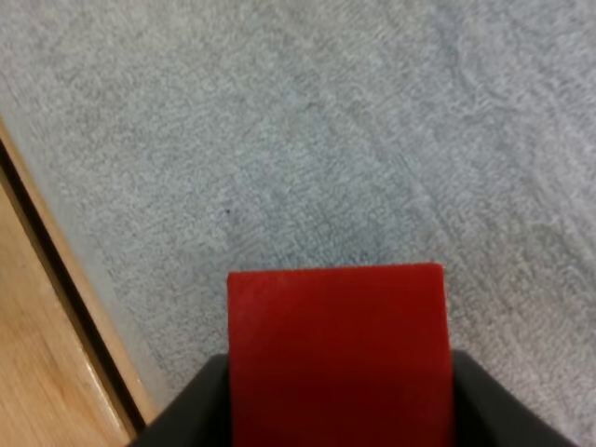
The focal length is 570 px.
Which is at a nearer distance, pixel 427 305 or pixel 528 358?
pixel 427 305

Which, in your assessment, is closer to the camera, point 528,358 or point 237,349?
point 237,349

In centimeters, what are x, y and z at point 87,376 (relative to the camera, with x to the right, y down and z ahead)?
(-7.1, 4.7, 18.7)

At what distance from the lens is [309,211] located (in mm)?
196

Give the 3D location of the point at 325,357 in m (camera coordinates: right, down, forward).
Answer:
(0.003, 0.021, 0.096)

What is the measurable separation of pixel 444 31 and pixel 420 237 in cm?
7.6

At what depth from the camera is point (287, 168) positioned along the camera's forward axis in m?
0.20

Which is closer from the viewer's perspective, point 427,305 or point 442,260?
point 427,305

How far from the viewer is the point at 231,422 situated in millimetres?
96

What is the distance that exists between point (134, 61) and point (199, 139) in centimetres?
3.6

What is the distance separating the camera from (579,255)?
0.649ft

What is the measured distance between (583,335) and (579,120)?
76 millimetres

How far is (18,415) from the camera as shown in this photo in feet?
0.60

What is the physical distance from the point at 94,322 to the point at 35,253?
30mm

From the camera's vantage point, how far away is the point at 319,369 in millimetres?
95

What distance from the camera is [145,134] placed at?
0.20m

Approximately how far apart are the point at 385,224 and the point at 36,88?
0.13m

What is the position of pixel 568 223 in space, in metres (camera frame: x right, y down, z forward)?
(0.092, -0.003, 0.199)

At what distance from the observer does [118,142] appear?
0.645 feet

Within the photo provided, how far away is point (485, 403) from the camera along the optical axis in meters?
0.09

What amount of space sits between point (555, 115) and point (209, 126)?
12.3 centimetres
